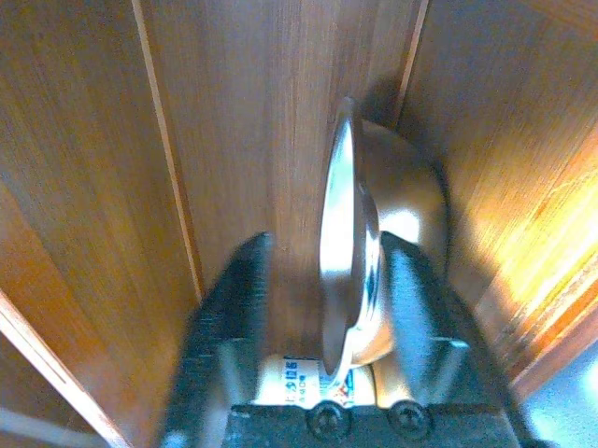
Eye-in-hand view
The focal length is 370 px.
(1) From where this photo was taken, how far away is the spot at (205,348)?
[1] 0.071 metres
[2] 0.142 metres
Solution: [1]
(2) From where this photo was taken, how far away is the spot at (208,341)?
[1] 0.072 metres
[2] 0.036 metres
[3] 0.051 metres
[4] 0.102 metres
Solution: [1]
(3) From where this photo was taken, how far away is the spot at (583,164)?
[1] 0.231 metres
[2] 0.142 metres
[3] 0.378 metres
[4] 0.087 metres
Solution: [4]
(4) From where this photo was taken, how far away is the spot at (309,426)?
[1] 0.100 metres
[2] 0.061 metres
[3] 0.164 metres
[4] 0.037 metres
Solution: [2]
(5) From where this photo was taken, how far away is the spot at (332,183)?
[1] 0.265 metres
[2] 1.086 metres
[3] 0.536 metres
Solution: [1]
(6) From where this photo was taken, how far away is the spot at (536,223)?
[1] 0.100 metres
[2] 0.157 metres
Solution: [1]
